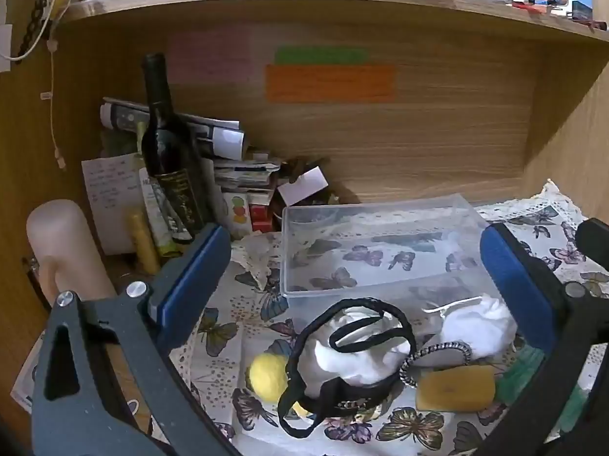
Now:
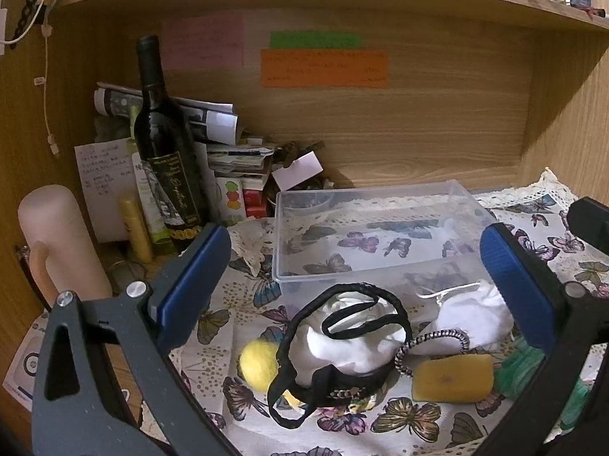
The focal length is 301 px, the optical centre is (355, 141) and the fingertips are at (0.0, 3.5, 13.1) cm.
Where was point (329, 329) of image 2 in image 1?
[336, 343]
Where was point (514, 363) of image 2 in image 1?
[515, 374]
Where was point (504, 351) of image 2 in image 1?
[505, 362]
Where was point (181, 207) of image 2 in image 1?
[188, 222]
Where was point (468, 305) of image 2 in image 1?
[471, 318]
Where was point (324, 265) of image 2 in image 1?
[330, 279]
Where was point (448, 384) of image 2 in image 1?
[450, 394]
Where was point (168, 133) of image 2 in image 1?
[175, 150]
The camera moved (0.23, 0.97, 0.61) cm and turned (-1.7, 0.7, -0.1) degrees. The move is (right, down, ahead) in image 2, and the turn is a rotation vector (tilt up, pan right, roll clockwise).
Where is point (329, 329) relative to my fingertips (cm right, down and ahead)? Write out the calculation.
Same point in image 1: (336, 343)
Lens distortion: too large to triangulate
Depth ~ 19.7 cm
Right of the camera ~ -2.0 cm
Down from the camera ~ 14.5 cm
Offset = (right, down, depth) - fingertips = (-2.0, 14.5, 19.7) - (0.0, 3.5, 13.1) = (-2.0, 11.0, 6.6) cm
Between the fingers? no
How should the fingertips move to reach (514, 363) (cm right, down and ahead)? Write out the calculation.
Same point in image 1: (515, 374)
Lens distortion: too large to triangulate
Depth ~ 20.0 cm
Right of the camera ~ 15.4 cm
Down from the camera ~ 21.7 cm
Offset = (right, down, depth) - fingertips = (15.4, 21.7, 20.0) - (0.0, 3.5, 13.1) = (15.4, 18.2, 6.9) cm
Between the fingers? no
